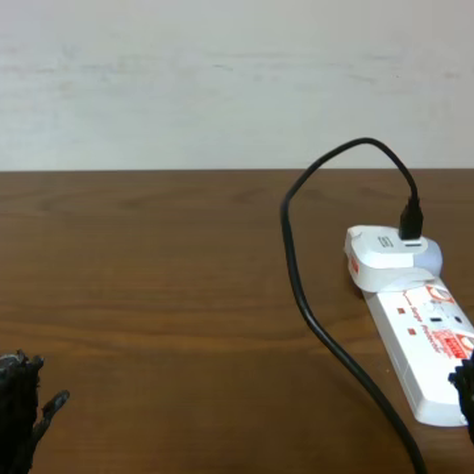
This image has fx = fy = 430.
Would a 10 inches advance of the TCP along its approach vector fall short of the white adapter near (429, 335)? no
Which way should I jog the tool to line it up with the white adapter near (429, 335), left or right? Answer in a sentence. In this image, the white adapter near (429, 335) sits on the gripper's right.
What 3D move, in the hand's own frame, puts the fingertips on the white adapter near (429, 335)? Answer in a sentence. In gripper coordinates, the offset from the fingertips to the white adapter near (429, 335) is 5.3 inches right, 4.7 inches down and 6.9 inches forward.
